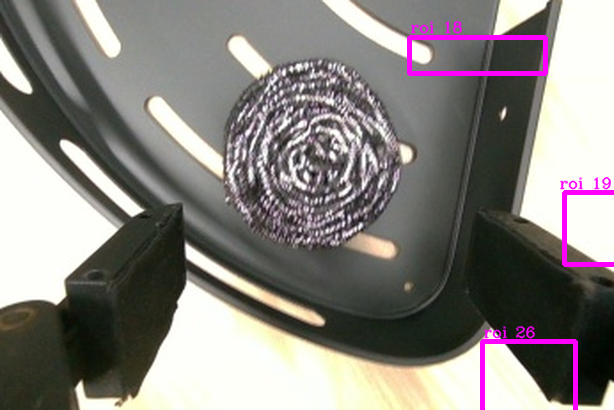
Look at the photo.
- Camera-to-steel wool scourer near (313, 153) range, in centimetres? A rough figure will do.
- 12 centimetres
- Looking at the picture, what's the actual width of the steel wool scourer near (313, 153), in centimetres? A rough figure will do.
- 6 centimetres
